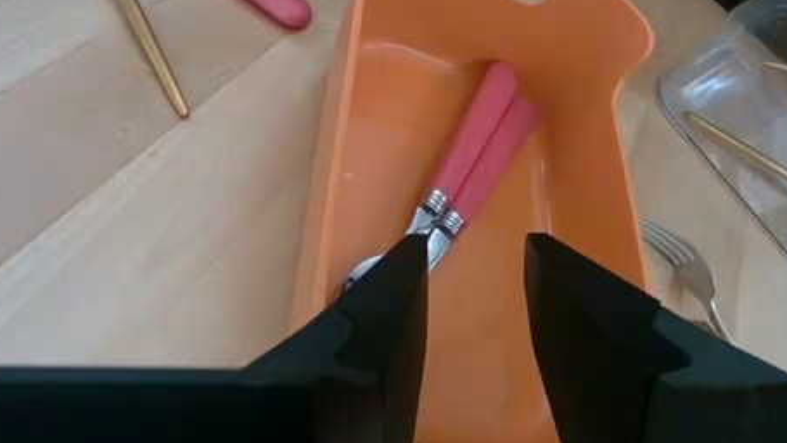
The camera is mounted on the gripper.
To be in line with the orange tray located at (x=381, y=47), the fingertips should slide 1.2 in to the left.
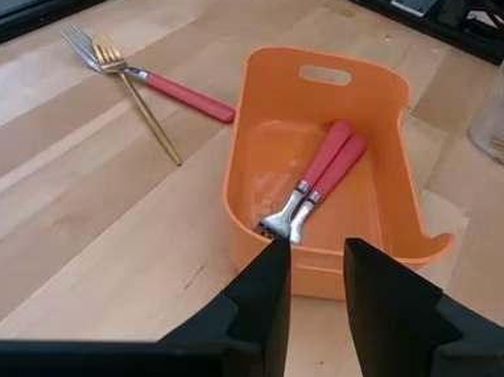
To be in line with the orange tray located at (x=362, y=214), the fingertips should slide 2.4 in to the right.
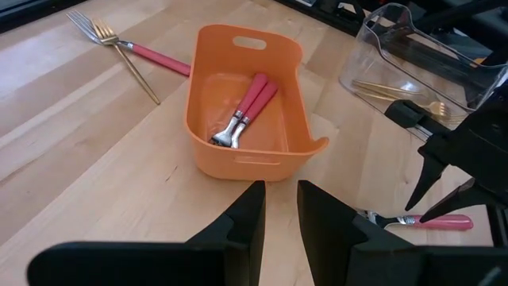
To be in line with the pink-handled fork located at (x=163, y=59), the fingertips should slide 5.9 in to the left.
